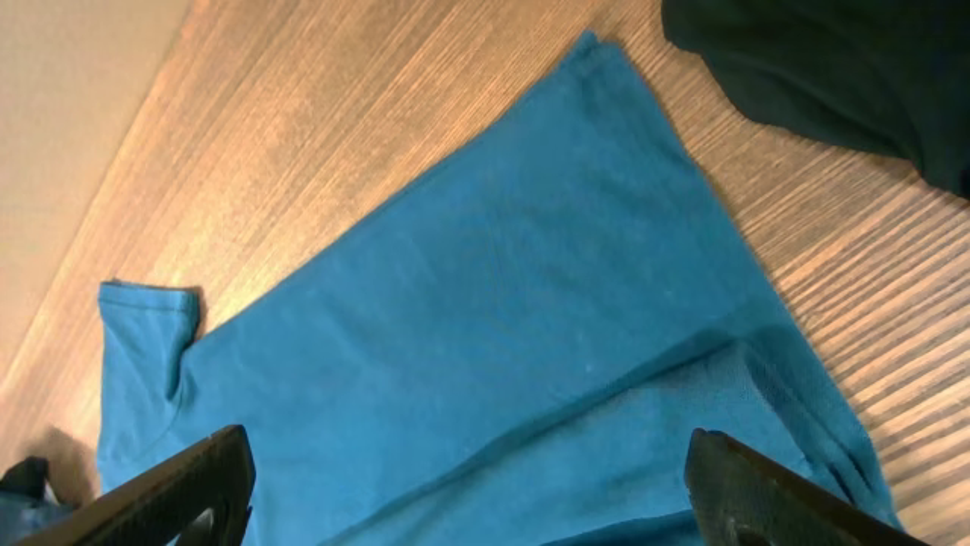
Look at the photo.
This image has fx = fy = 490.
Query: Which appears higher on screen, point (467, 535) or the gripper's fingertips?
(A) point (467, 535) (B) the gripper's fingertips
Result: B
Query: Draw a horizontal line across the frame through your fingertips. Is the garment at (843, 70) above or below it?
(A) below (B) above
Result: B
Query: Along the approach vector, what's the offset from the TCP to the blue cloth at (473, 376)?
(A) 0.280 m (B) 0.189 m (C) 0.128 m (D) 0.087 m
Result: B
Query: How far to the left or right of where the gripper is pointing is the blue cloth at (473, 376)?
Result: Left: 0.006 m.
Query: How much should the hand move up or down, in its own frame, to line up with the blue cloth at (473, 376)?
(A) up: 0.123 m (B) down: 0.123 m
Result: B
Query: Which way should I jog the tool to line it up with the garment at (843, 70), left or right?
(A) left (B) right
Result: B
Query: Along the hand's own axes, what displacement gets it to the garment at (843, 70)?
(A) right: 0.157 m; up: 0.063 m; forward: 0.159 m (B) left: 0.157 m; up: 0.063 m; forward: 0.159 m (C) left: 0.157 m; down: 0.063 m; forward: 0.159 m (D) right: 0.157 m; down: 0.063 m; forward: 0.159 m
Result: A
